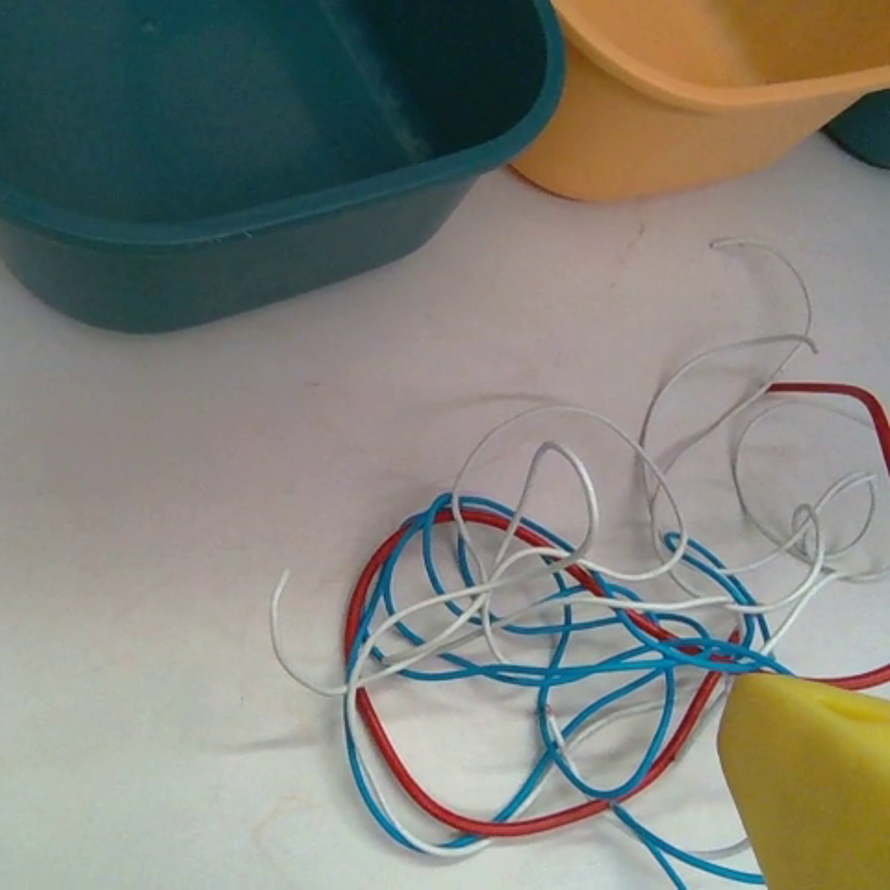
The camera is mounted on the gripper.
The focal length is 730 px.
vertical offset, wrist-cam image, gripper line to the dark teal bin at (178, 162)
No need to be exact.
That's 0.05 metres up, gripper frame.
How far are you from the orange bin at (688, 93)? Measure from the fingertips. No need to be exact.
Approximately 0.19 metres.
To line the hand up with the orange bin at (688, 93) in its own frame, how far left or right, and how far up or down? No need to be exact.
The gripper should go 0.09 metres right and 0.07 metres up.
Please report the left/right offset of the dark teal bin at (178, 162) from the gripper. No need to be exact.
0.05 metres left.
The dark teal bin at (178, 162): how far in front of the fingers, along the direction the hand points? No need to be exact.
0.17 metres more.
